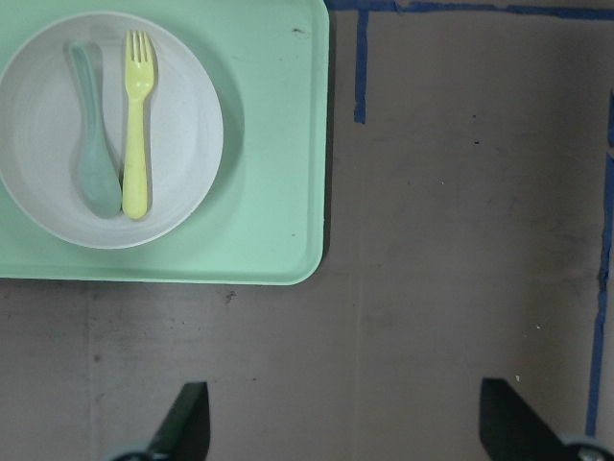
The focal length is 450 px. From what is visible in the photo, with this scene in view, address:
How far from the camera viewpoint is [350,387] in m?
0.428

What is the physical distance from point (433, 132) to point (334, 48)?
11.7 cm

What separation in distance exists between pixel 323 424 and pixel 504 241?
246 mm

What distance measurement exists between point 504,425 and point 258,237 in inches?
12.07

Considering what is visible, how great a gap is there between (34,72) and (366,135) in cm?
29.7

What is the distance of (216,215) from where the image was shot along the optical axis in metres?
0.409

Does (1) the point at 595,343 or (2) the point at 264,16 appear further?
(1) the point at 595,343

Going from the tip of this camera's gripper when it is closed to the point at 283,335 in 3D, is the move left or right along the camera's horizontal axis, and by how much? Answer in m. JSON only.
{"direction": "left", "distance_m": 0.036}

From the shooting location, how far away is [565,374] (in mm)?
432

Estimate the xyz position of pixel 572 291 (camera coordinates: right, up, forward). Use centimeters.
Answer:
(25.2, -5.7, 42.4)

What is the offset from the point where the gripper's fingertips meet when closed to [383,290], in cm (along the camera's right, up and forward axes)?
(5.8, 0.3, 26.0)

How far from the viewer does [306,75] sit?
1.317 feet

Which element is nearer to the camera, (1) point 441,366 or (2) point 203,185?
(2) point 203,185

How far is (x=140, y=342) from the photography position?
41.9cm

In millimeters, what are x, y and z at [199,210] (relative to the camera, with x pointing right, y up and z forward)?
(-100, 19, 408)

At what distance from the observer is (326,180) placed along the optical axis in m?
0.409

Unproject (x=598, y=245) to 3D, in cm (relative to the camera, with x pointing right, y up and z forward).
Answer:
(27.5, -1.3, 42.1)

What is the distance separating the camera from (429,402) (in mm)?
432

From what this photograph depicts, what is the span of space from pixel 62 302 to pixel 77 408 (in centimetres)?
10.4

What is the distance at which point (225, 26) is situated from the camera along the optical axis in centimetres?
39.7

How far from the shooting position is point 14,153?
39.0 centimetres

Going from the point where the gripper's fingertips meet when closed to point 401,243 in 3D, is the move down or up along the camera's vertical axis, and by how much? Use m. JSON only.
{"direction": "up", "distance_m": 0.047}

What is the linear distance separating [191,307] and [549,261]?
0.340 meters

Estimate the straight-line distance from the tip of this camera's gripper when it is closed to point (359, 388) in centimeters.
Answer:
28.6
